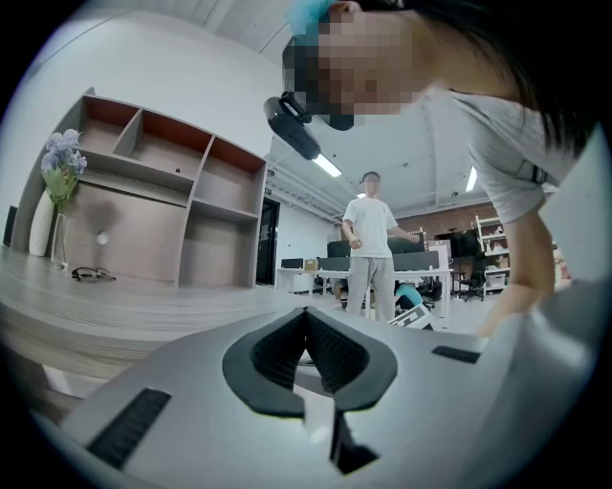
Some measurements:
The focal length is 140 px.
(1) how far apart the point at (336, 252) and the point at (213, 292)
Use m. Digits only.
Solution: 2.550
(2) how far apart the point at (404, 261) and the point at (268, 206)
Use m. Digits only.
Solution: 3.618
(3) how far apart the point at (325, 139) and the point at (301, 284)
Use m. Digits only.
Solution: 3.580
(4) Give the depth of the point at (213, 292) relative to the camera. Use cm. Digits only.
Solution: 33.9
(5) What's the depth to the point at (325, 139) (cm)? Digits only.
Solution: 211.7
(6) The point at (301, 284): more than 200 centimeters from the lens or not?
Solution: yes
